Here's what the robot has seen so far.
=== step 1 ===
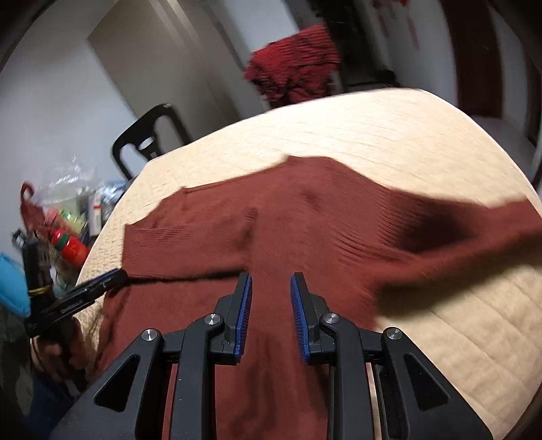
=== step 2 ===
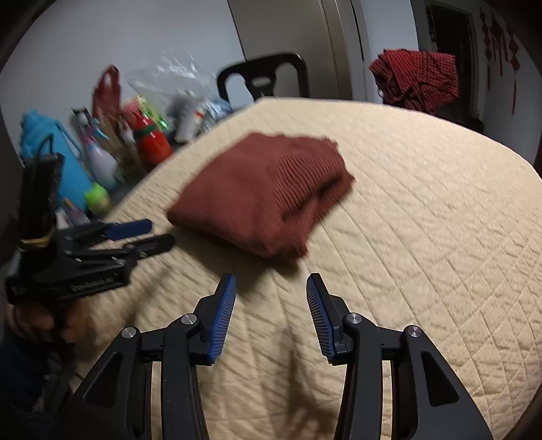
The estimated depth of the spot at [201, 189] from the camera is 213 millimetres.
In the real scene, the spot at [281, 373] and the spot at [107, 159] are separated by 614 millimetres, point to point.
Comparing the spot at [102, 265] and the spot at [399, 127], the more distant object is the spot at [399, 127].
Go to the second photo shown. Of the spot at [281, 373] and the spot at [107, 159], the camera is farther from the spot at [107, 159].
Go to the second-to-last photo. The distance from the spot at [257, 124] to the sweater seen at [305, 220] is 329 millimetres.
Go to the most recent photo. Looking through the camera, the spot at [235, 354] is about 135 millimetres away.
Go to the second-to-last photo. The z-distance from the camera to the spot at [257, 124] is 415 millimetres.
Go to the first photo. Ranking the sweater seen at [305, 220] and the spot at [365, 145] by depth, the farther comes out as the spot at [365, 145].
